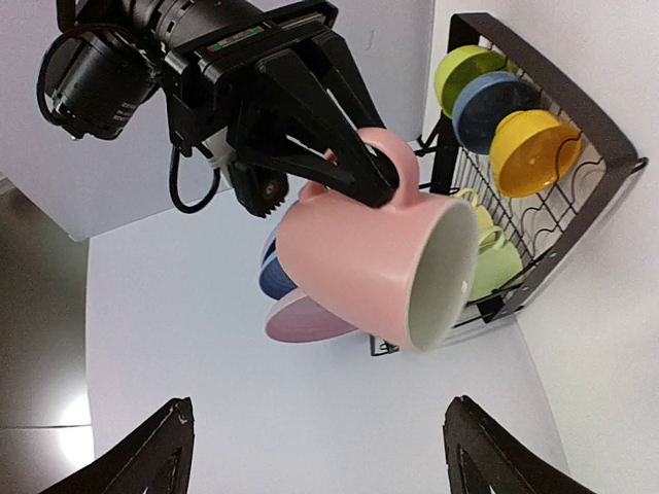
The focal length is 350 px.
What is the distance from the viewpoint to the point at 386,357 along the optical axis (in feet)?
1.998

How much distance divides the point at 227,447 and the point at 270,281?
13.58 inches

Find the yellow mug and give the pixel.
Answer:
[476, 215]

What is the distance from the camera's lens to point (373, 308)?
6.18 inches

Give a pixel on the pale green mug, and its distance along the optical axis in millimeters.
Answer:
(496, 270), 461 millimeters

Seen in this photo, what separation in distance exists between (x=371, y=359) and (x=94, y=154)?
2.335ft

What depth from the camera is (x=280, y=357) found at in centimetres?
63.4

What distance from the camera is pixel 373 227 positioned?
0.158 metres

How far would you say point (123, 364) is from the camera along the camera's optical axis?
0.661 m

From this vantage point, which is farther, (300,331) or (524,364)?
(524,364)

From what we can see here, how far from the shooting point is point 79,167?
65.8cm

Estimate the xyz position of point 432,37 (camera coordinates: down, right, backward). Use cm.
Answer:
(-37.3, 20.8, -55.3)

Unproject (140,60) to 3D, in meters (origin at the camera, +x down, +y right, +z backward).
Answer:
(-0.108, -0.107, -0.173)

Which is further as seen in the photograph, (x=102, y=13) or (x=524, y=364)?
(x=524, y=364)

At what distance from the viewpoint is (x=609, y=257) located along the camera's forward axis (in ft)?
0.989

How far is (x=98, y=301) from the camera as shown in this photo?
751 mm

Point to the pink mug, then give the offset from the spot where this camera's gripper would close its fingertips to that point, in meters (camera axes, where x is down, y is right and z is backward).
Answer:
(376, 268), offset (-0.041, 0.025, -0.059)

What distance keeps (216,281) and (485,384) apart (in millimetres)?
576

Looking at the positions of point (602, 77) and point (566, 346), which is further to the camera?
point (566, 346)

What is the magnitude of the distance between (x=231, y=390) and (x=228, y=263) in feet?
0.895
